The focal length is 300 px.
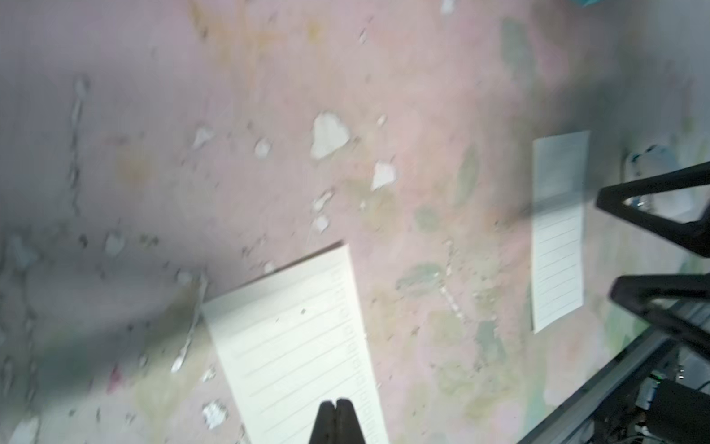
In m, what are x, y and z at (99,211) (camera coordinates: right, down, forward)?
(-0.086, -0.003, 0.095)

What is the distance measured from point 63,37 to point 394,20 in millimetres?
128

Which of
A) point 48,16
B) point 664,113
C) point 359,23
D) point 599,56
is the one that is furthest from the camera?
point 664,113

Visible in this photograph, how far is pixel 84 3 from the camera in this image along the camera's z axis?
90 mm

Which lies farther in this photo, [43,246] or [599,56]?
[599,56]

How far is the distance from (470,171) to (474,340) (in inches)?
4.19

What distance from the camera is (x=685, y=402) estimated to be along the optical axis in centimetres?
33.7

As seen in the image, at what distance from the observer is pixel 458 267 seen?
0.192 meters

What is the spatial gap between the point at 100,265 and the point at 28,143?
0.130 ft

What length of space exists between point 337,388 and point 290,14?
0.534 ft

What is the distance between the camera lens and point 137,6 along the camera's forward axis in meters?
0.096

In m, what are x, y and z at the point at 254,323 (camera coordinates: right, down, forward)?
(-0.044, 0.041, 0.127)

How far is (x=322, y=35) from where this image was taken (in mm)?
131

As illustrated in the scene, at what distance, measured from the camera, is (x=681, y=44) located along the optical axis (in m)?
0.323

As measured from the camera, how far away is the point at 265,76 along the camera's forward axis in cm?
12.0

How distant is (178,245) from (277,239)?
0.038 meters

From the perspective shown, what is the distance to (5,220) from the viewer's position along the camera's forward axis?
0.083 metres

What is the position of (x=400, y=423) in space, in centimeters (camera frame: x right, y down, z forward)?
(2.7, 11.4, 18.0)

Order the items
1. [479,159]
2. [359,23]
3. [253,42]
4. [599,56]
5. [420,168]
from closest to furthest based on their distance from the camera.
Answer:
[253,42] < [359,23] < [420,168] < [479,159] < [599,56]

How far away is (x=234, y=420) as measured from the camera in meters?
0.126

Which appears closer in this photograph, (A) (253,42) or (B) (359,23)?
(A) (253,42)

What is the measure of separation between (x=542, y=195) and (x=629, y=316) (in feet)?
0.753

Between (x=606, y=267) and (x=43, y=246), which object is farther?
(x=606, y=267)
